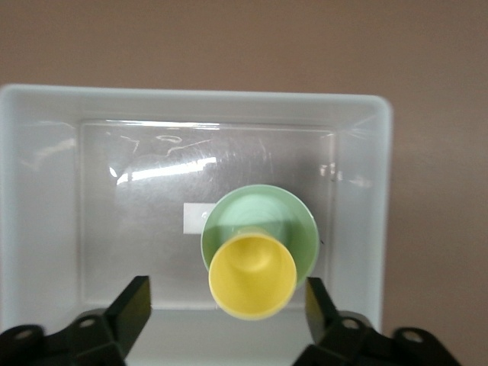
[request] sideways offset the yellow cup located at (253, 270) vs gripper
Reply in plain English.
[reply] Roughly 1.8 cm right.
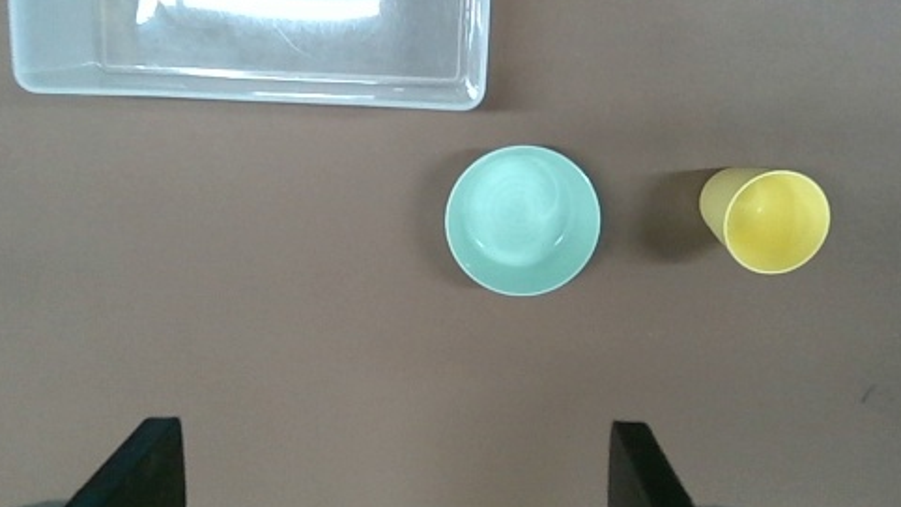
[request] sideways offset the mint-green bowl located at (524, 212) vs gripper
Reply in plain English.
[reply] Roughly 7.8 cm right.
